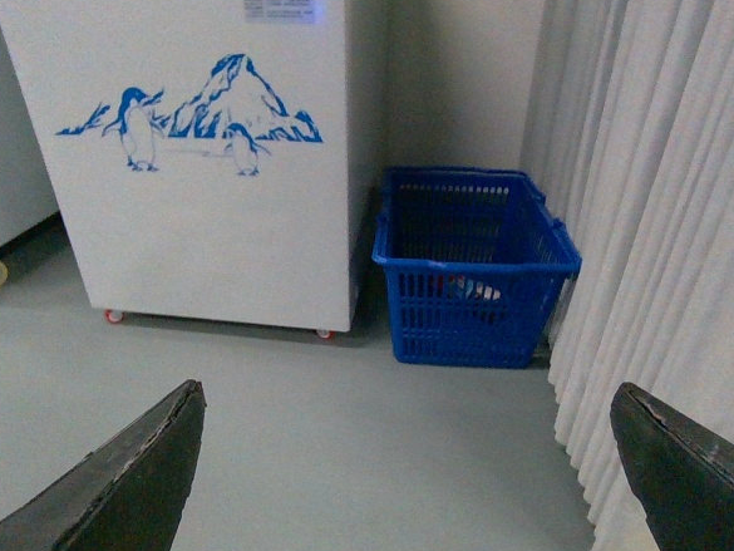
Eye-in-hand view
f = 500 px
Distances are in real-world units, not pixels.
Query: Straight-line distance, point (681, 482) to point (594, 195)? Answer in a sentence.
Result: From point (681, 482) to point (594, 195) it is 69 cm.
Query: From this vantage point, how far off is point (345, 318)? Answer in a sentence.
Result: Seen from the camera, point (345, 318) lies at a depth of 93 cm.
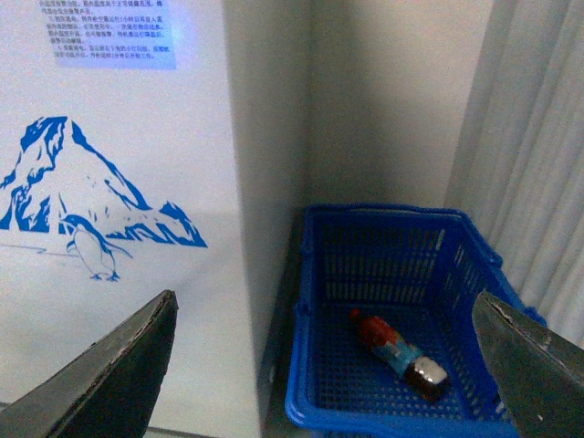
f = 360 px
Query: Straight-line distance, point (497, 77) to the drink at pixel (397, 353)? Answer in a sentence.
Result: From point (497, 77) to the drink at pixel (397, 353) it is 56 cm.
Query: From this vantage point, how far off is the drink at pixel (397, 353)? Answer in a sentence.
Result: Seen from the camera, the drink at pixel (397, 353) lies at a depth of 67 cm.
